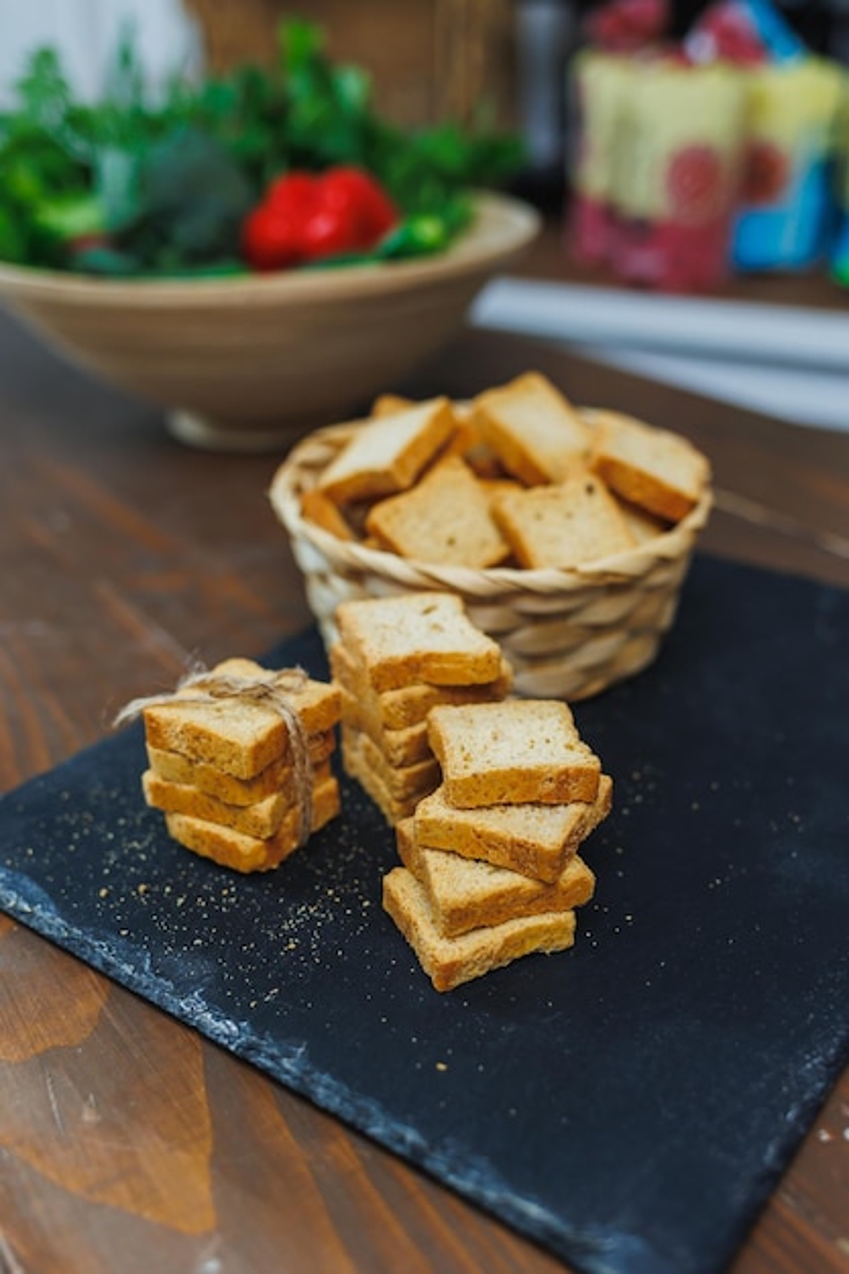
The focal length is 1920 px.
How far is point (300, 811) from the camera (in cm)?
51.2
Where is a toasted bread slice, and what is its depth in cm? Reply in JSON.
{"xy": [514, 831], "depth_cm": 47.1}
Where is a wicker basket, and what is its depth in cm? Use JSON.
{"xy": [505, 601], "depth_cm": 55.0}
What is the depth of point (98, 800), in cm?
53.8
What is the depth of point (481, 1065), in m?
0.451
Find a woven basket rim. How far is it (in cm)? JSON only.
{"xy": [444, 572], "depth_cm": 54.4}
